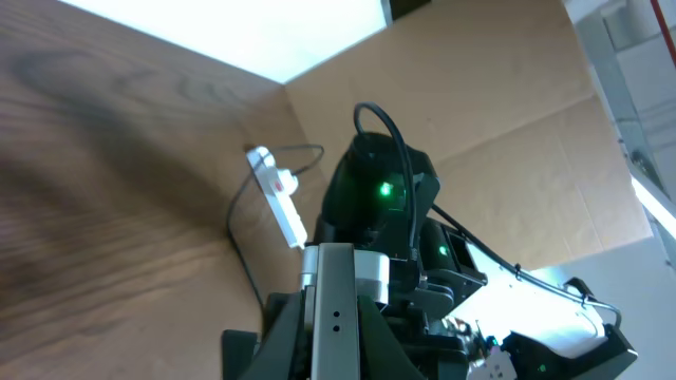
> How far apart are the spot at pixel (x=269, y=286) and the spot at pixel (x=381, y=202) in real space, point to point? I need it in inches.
15.2 in
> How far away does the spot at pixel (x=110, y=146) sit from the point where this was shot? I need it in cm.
37.8 cm
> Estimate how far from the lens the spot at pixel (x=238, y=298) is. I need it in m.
0.478 m
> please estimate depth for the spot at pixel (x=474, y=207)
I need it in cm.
99.0 cm
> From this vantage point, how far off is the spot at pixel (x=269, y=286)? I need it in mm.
563 mm
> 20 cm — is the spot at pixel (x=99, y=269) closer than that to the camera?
no
